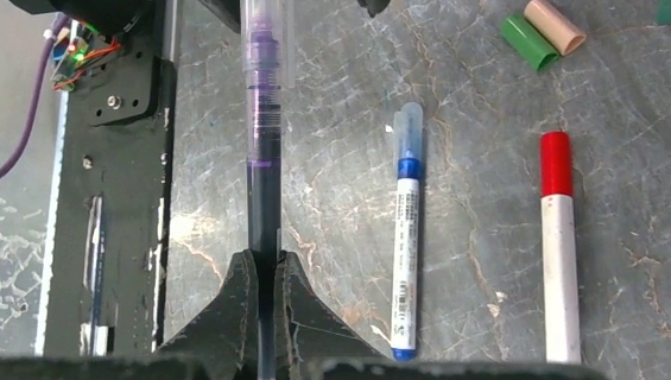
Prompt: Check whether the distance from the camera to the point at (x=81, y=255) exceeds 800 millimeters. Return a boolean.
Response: false

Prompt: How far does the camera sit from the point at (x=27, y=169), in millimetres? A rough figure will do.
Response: Looks like 427 millimeters.

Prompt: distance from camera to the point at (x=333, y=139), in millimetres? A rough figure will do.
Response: 310 millimeters, roughly.

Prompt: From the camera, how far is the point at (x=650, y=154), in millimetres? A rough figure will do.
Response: Depth: 242 millimeters.

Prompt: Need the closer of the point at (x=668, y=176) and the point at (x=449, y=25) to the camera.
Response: The point at (x=668, y=176), it seems.

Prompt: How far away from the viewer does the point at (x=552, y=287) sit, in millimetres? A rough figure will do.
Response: I'd estimate 238 millimeters.

